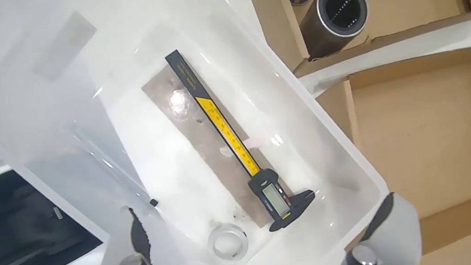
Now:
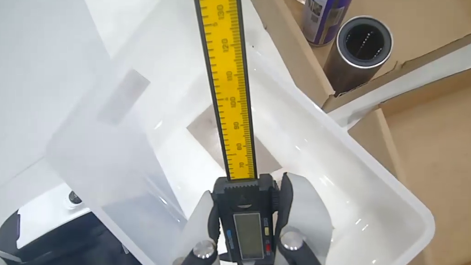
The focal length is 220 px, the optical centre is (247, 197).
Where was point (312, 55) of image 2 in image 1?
[291, 12]
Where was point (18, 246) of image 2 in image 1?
out of view
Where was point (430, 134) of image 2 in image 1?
[382, 113]
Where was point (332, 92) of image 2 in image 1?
[307, 55]
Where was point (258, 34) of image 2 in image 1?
out of view
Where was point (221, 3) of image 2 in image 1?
out of view
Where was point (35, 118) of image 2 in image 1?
out of view
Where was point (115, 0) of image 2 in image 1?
out of view
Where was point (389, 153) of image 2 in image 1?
[350, 124]
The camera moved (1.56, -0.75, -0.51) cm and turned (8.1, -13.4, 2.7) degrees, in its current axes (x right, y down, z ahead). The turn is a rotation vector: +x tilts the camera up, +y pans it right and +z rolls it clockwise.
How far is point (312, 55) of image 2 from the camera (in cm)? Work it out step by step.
Same point in image 1: (291, 12)
Lens distortion: too large to triangulate
Depth by eye ≈ 19.5 cm
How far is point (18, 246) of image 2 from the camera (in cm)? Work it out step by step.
Same point in image 1: out of view, so can't triangulate
Depth by eye ≈ 70.9 cm
